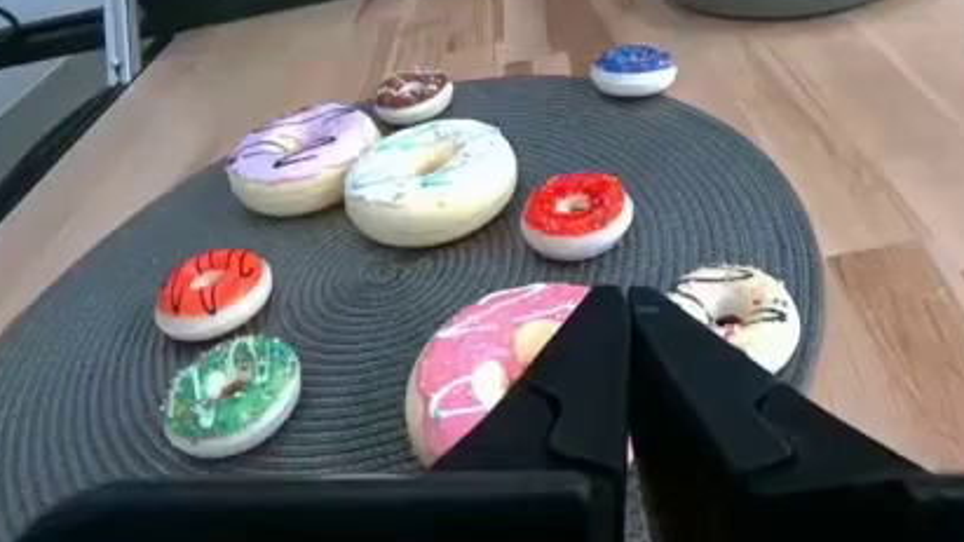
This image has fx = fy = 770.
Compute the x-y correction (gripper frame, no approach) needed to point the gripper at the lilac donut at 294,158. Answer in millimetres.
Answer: 150 millimeters to the left, 69 millimeters down.
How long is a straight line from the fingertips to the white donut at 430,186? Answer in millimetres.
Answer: 250 millimeters.
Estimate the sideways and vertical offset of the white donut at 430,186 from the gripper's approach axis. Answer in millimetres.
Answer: 72 millimeters to the left, 66 millimeters down.
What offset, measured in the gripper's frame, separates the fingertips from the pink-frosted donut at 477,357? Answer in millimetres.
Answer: 40 millimeters to the left, 86 millimeters down, 122 millimeters forward.
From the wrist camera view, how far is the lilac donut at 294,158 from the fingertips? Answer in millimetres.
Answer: 324 millimeters.
